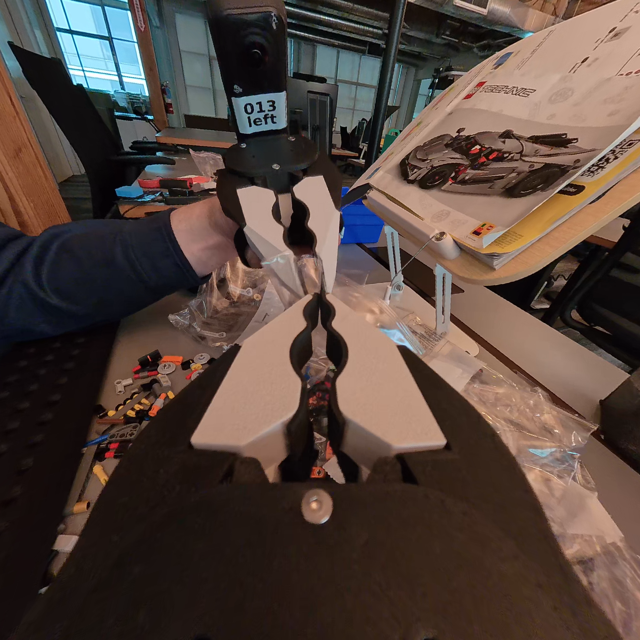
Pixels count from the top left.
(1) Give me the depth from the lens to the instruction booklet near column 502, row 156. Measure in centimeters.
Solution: The camera is 28 centimeters from the instruction booklet near column 502, row 156.
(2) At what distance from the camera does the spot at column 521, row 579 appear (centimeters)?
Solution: That's 4 centimeters.
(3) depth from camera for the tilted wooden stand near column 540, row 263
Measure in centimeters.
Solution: Estimated at 22 centimeters.
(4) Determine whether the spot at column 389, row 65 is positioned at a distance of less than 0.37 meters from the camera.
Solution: no
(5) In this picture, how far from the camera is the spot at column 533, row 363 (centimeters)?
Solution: The depth is 40 centimeters.
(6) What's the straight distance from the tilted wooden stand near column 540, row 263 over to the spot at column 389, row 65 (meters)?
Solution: About 1.07 meters.
